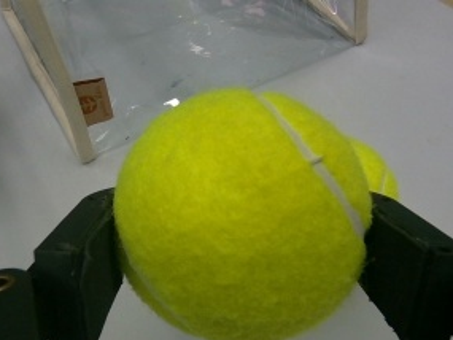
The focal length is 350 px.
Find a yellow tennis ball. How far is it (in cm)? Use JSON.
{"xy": [242, 204], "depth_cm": 6.5}
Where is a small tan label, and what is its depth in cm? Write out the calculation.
Location: (91, 89)
Opposite edges: (79, 104), (107, 96)
Size in the image = sqrt((107 - 79)^2 + (104 - 96)^2) = 29 px
Real size ≈ 1.6 cm
Depth = focal length * real size / size in the image = 350 * 1.6 / 29 = 19.3 cm
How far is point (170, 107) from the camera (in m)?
0.257
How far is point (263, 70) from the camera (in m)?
0.275
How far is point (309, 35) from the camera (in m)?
0.297
